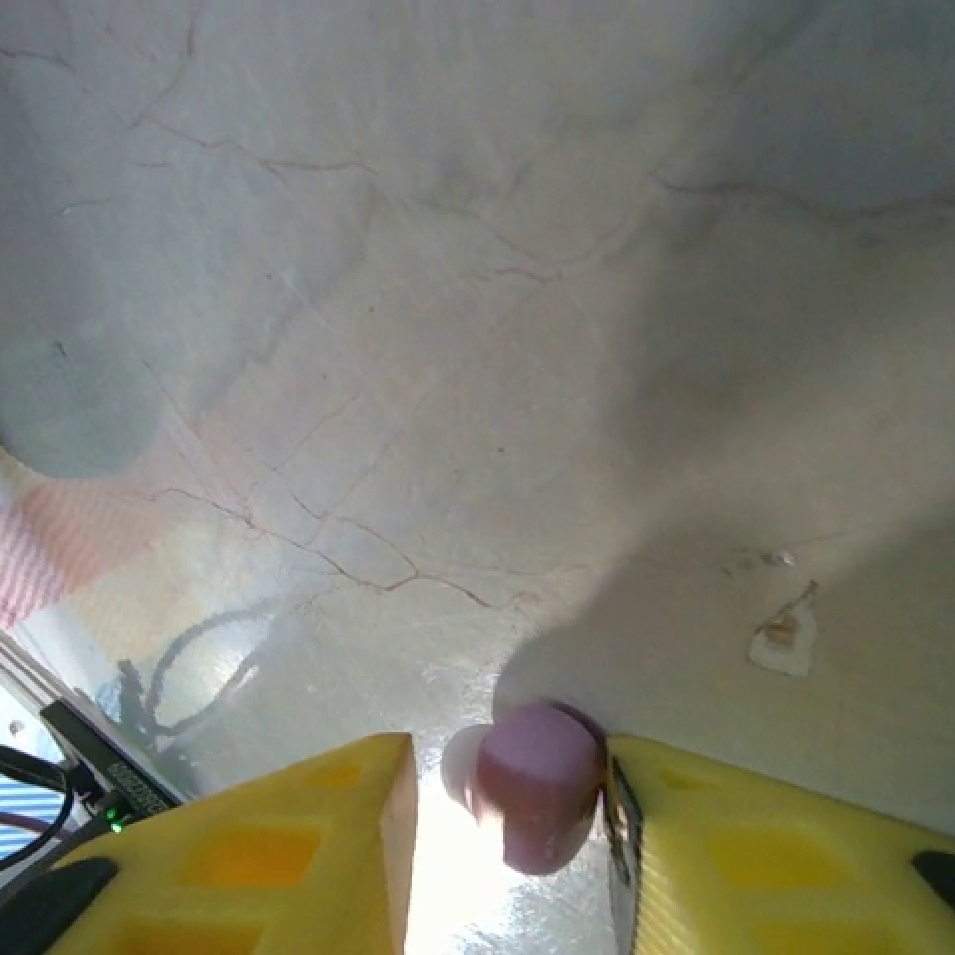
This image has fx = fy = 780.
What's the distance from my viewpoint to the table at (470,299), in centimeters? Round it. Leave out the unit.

7

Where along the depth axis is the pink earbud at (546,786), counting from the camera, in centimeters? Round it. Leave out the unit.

8

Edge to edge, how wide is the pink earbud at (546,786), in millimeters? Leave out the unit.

14

